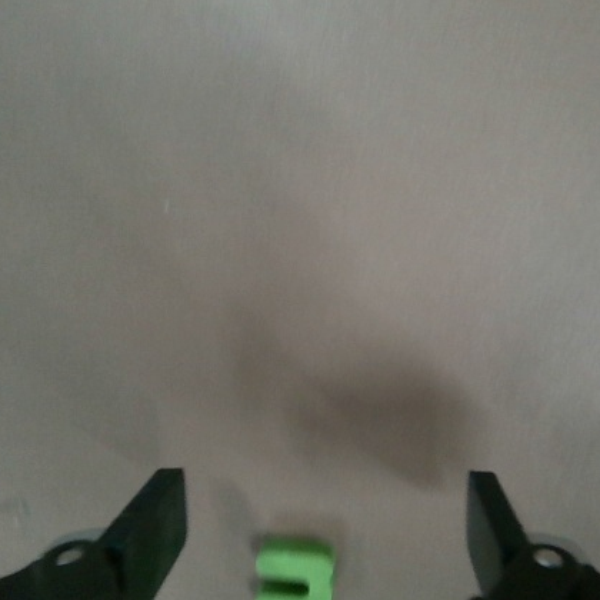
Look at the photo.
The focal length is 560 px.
The in-plane displacement between the gripper axis and the small green letter at pixel x=293, y=582 amounts to 10 mm left and 24 mm down.
Relative to the camera, the small green letter at pixel x=293, y=582 sits at a depth of 169 mm.
